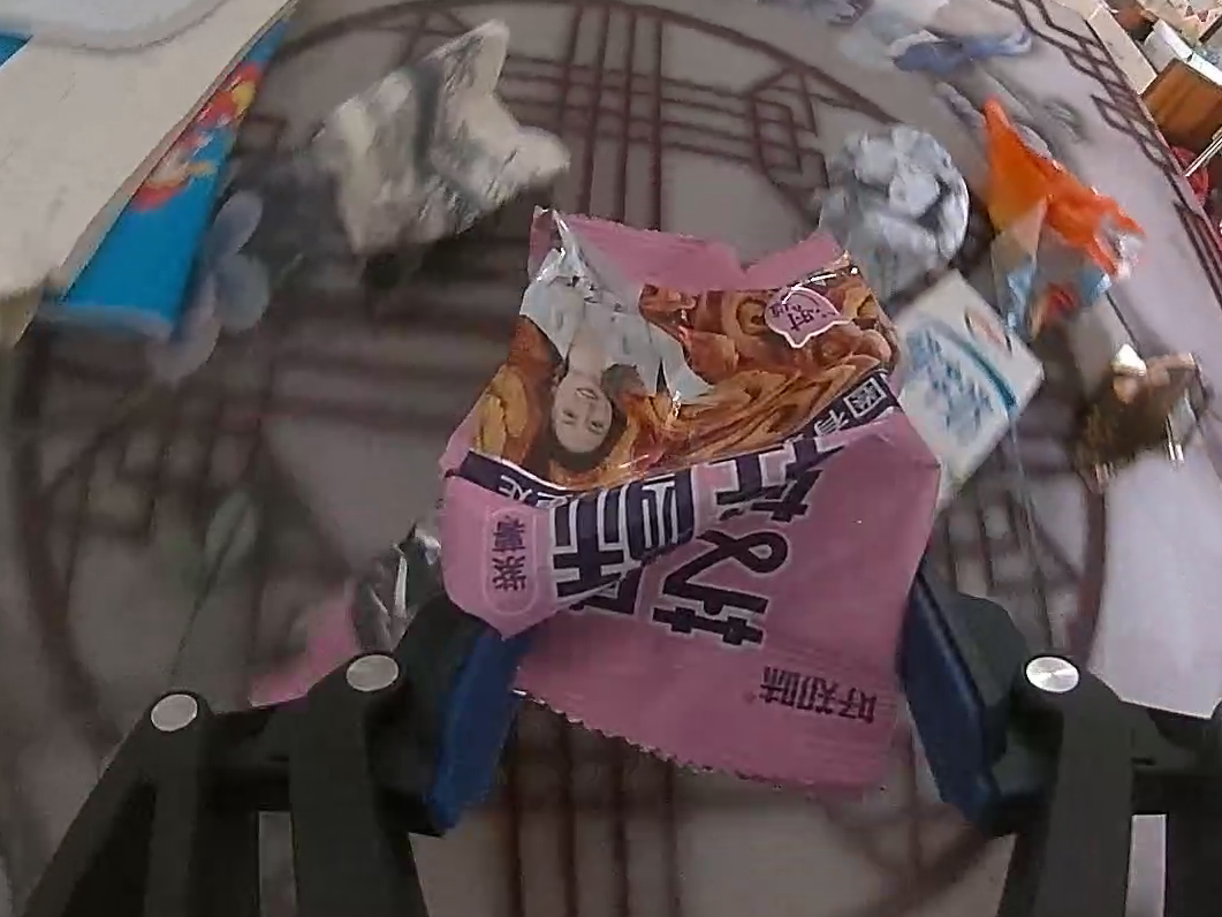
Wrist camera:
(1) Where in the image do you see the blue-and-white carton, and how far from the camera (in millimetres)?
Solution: column 965, row 381, 226 mm
